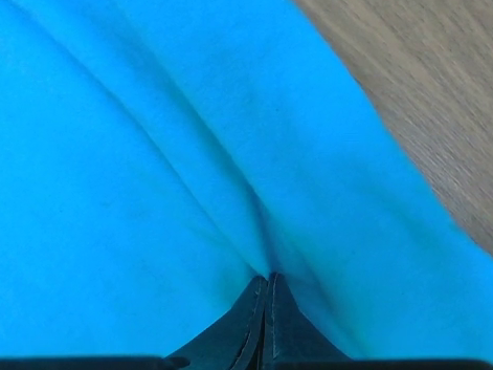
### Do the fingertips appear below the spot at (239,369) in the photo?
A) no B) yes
A) no

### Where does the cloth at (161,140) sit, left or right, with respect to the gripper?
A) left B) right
A) left

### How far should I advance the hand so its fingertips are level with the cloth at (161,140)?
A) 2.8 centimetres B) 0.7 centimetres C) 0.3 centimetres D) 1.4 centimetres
A) 2.8 centimetres

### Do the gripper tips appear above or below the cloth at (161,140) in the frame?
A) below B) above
A) below

